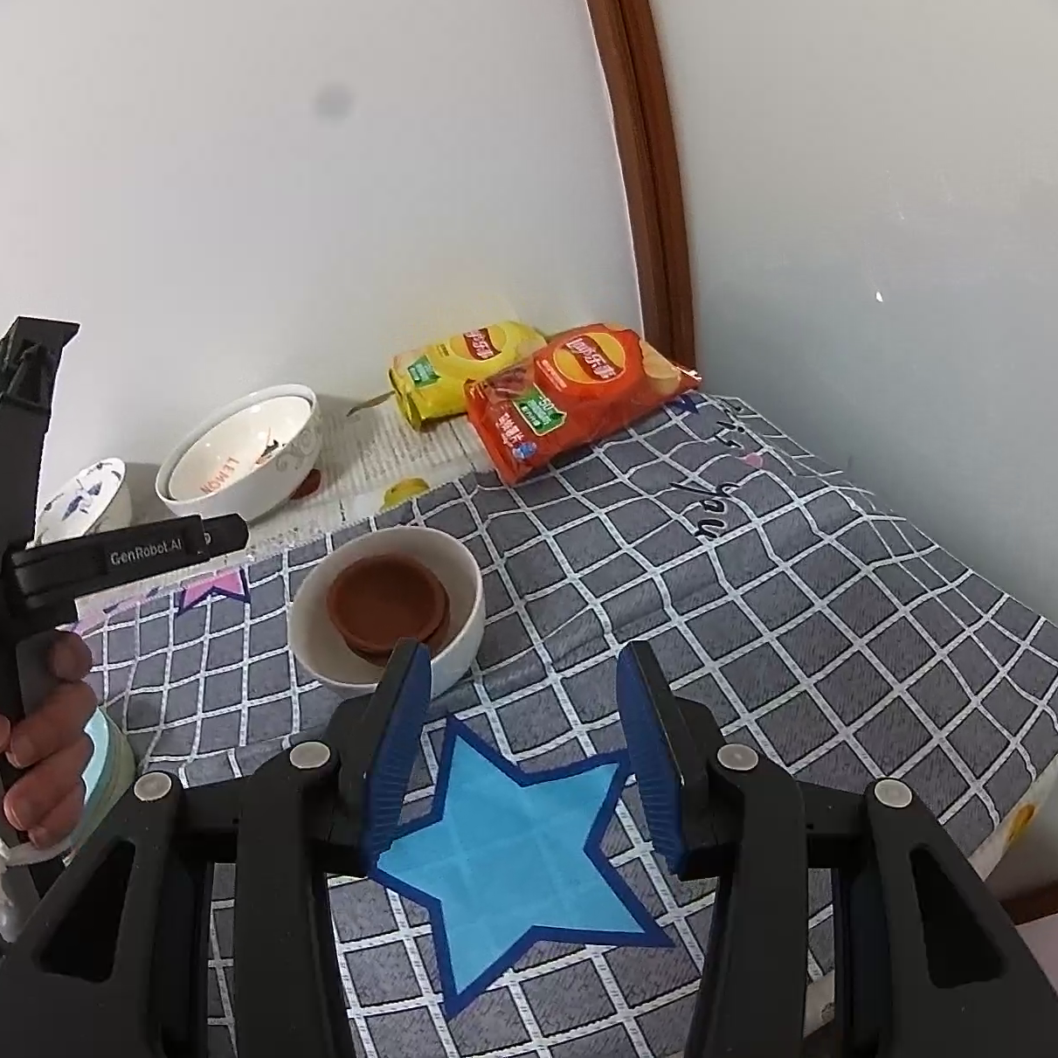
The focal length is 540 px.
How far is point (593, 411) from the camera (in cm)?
44.3
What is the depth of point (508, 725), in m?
0.297
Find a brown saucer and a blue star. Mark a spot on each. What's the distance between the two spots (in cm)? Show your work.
Brown saucer: pixel (387, 600), depth ≈ 32.8 cm
Blue star: pixel (514, 849), depth ≈ 24.1 cm
Gap across the image ≈ 14.4 cm
Depth gap = 32.8 − 24.1 = 8.7 cm
Total distance = √(gap across the image² + depth gap²) = √(14.4² + 8.7²) = 16.8 cm
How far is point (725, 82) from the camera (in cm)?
38.0
